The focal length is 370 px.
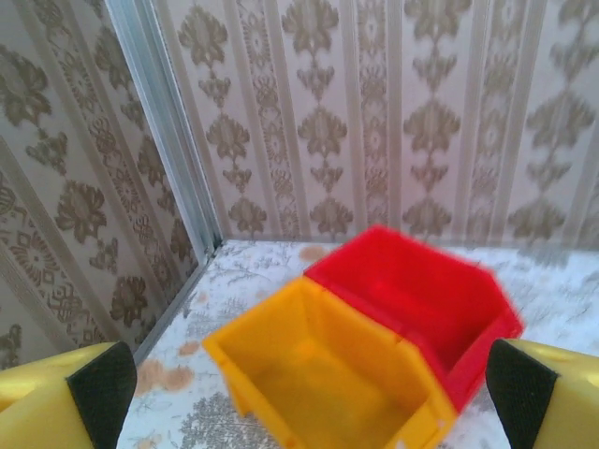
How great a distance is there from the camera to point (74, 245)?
1.300 feet

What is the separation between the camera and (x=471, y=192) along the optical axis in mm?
492

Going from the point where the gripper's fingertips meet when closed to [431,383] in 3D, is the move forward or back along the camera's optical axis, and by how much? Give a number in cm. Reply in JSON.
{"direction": "forward", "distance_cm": 18.5}

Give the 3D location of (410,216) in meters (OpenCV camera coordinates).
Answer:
(0.158, -0.013, 0.536)

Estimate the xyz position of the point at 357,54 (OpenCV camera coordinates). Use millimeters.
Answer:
(65, -205, 435)

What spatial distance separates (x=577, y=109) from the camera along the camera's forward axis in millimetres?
409

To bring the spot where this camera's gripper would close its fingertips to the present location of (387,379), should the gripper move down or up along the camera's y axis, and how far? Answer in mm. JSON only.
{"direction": "down", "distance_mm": 101}

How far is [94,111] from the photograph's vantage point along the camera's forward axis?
0.42 m

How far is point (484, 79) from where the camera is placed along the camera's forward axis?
416 mm

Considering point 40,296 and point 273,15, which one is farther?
point 273,15

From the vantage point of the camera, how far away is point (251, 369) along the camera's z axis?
1.176ft

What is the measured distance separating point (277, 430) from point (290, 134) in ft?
1.24

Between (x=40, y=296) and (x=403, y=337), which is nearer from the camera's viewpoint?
(x=403, y=337)

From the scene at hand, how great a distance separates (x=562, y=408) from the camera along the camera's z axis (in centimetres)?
6.7

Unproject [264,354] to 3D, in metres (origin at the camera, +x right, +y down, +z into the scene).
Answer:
(-0.038, 0.130, 0.365)

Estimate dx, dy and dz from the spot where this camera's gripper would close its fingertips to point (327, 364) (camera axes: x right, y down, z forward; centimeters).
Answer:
(2.3, 10.8, 27.8)

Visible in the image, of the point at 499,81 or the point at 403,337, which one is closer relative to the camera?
the point at 403,337

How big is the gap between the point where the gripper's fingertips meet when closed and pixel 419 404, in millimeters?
250

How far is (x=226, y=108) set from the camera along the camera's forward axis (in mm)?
513

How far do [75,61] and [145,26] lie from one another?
4.34 inches

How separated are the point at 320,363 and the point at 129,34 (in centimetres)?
45.1

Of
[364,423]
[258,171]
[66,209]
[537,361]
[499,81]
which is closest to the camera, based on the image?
[537,361]

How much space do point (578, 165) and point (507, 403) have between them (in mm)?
472

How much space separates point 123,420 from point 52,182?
363 mm

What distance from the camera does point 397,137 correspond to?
477mm

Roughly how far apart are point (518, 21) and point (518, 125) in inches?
4.50

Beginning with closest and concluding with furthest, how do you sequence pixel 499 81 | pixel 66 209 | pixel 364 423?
1. pixel 364 423
2. pixel 66 209
3. pixel 499 81
